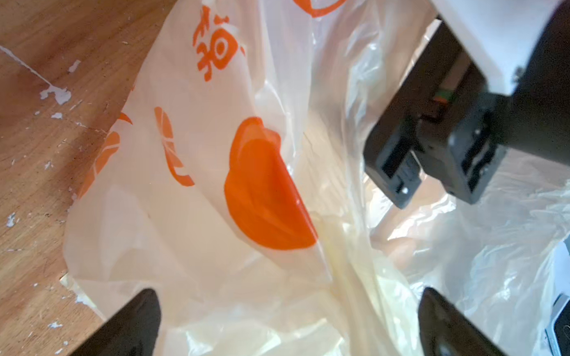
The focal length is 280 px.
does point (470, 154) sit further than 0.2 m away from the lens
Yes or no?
No
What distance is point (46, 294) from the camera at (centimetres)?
20.2 cm
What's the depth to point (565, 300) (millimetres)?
508 mm
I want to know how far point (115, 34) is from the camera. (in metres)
0.195 m
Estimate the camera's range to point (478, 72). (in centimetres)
9.6 cm
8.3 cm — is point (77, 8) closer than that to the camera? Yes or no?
No
